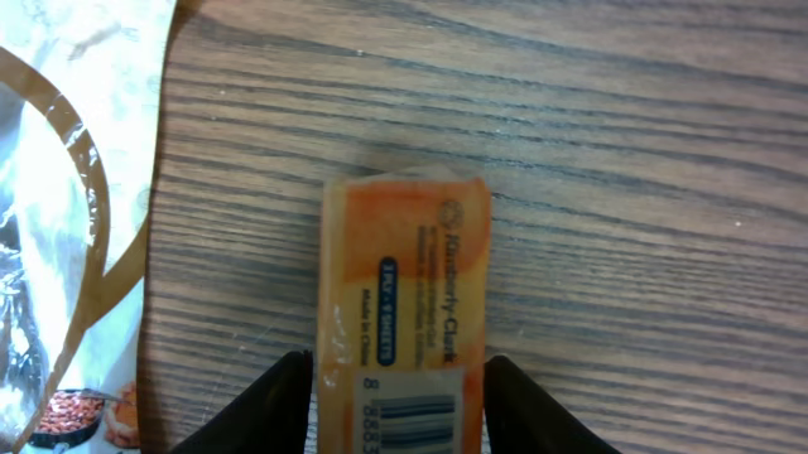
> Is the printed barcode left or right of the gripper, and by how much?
right 0.4 centimetres
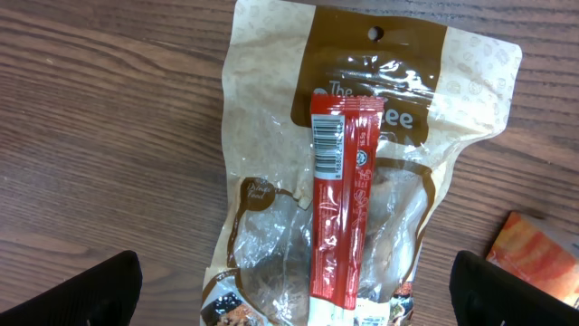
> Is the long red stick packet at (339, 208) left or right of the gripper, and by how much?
right 2.6 centimetres
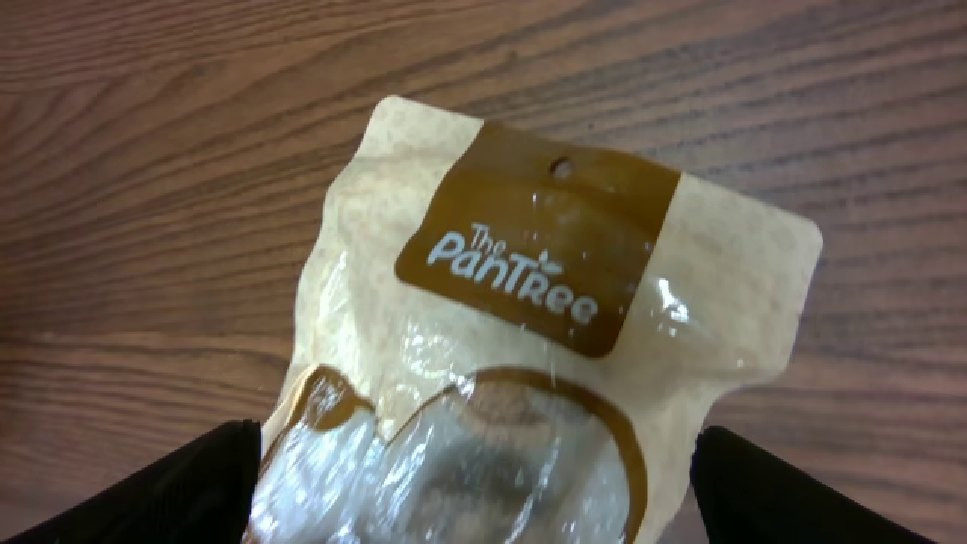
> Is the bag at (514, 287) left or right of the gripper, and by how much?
right 1.0 centimetres
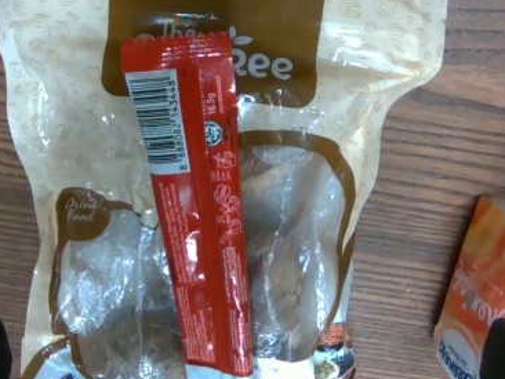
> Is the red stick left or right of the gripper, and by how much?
left 1.1 centimetres
